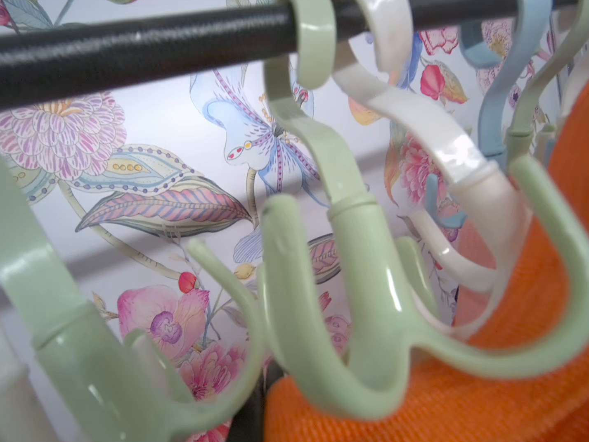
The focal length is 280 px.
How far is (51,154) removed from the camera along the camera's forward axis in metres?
0.213

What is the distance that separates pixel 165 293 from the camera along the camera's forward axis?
0.838 feet

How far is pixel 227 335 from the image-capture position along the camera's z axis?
282mm

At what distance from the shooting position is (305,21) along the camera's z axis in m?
0.087

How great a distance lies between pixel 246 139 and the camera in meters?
0.291

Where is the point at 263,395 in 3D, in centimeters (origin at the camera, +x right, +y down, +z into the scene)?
(-0.9, 4.5, 7.6)

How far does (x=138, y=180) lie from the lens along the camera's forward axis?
24.4cm

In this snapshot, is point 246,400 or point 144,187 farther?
point 144,187

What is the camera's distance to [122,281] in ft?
0.781

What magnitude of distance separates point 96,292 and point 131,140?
0.131 meters

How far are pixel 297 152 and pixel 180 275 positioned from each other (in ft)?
0.583

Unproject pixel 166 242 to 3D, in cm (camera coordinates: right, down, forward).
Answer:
(-12.4, 1.9, 25.6)

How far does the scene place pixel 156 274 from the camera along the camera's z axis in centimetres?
25.2

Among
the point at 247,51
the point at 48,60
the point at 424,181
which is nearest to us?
the point at 48,60

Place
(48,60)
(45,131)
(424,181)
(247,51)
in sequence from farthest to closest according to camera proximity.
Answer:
(424,181), (45,131), (247,51), (48,60)

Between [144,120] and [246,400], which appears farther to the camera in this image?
[144,120]

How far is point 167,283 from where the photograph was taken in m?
0.256

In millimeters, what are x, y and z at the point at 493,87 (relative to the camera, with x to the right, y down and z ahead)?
(106, -68, 162)

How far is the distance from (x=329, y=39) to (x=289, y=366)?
0.091 meters

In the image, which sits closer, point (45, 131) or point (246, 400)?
point (246, 400)

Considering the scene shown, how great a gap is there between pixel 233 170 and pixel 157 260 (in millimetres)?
113

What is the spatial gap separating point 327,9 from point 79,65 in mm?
74

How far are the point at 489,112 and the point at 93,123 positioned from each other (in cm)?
29.3
